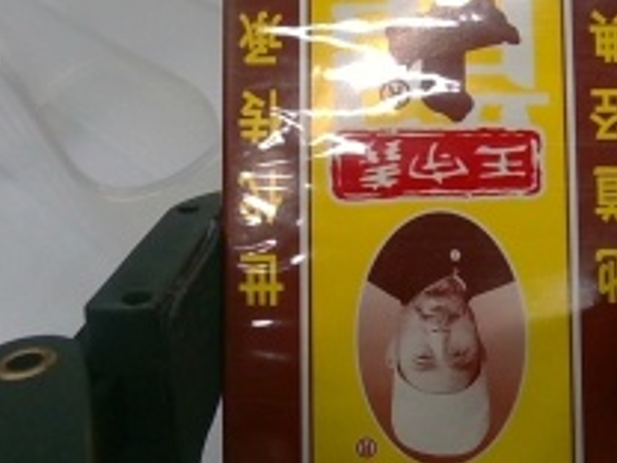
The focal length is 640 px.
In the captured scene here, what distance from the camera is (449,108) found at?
3.02 inches

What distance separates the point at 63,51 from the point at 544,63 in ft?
0.584

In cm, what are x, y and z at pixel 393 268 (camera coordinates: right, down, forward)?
(1.0, 0.5, 7.8)

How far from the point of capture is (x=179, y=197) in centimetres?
16.4

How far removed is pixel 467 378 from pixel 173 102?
0.126 metres

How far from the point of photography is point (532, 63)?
0.248 feet

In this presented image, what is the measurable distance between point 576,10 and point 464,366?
46 mm

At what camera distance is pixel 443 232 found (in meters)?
0.078

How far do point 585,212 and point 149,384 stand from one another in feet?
0.176

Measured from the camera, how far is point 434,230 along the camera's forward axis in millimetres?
78

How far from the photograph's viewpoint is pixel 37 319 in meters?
0.205

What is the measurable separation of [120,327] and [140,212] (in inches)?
4.07

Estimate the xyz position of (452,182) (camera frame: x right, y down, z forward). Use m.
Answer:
(0.018, -0.006, 0.077)

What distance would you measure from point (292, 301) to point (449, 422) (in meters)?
0.024

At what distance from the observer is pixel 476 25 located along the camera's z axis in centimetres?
7.6

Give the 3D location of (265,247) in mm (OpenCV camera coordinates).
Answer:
(-5, 2, 79)

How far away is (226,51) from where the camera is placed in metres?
0.078

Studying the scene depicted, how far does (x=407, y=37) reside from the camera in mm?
77
